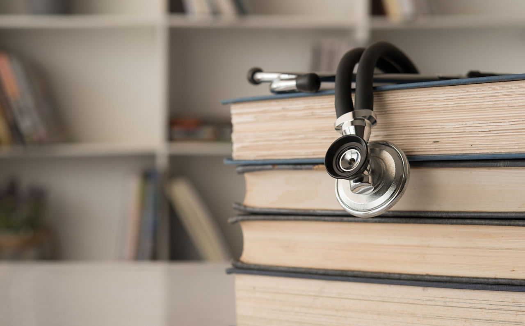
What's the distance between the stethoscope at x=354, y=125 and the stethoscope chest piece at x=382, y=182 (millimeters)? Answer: Approx. 38 mm.
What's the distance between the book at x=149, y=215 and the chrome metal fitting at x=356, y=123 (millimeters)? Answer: Approx. 1183 mm.
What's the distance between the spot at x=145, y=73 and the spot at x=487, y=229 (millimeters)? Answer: Approx. 1479 mm.
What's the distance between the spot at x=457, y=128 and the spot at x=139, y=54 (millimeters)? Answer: Approx. 1472 mm.
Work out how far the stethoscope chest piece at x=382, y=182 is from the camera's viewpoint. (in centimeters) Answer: Approx. 40.3 cm.
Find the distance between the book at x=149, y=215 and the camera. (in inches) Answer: Approx. 60.3 in.
